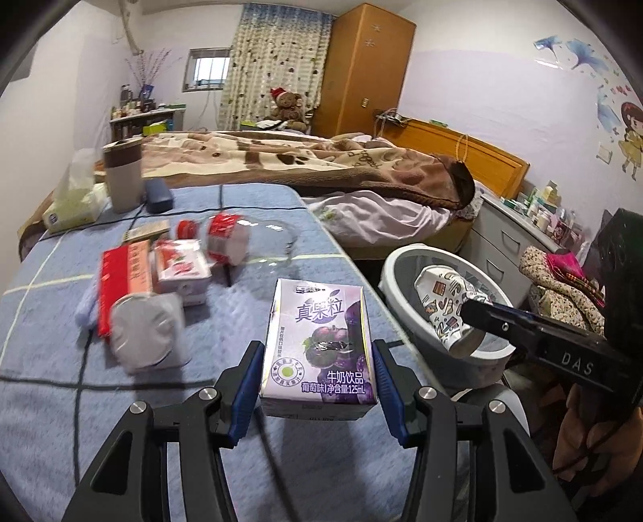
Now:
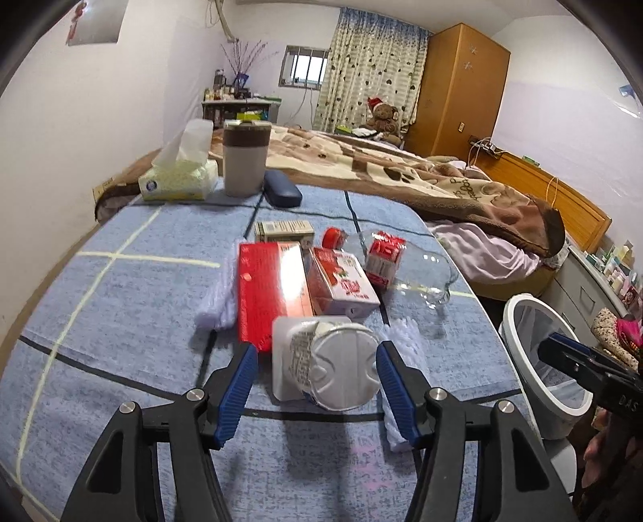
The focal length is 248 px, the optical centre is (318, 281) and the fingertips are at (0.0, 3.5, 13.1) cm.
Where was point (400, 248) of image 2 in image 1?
[236, 224]
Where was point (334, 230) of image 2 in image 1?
[186, 222]
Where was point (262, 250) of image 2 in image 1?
[119, 253]
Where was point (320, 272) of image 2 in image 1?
[156, 260]
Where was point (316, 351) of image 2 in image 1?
[112, 318]
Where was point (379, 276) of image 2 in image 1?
[220, 254]
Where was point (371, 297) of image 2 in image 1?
[202, 273]
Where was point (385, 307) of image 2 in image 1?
[232, 281]
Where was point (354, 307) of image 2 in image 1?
[185, 284]
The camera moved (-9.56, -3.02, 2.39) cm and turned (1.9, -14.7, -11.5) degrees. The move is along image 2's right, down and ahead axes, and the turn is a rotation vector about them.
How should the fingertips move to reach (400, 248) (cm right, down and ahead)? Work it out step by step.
In image 1: (236, 224)
Lens distortion: too large to triangulate
Estimated depth ≈ 24.3 cm
Right of the camera ≈ 8.3 cm
Down from the camera ≈ -3.4 cm
From the fingertips = (right, down, depth) - fingertips = (8.3, -3.4, 24.3) - (0.0, 3.5, 13.1) = (8.3, -6.9, 11.2) cm
Between the fingers? no
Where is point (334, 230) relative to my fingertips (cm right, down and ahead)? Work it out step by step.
In image 1: (186, 222)
Lens distortion: too large to triangulate
Estimated depth ≈ 28.6 cm
Right of the camera = (x - centre x) · depth / focal length = (334 - 318) · 28.6 / 248 = 1.8 cm
Down from the camera = (y - centre y) · depth / focal length = (230 - 281) · 28.6 / 248 = -5.9 cm
From the fingertips = (right, down, depth) - fingertips = (1.8, -5.9, 28.6) - (0.0, 3.5, 13.1) = (1.8, -9.4, 15.5) cm
Between the fingers? no
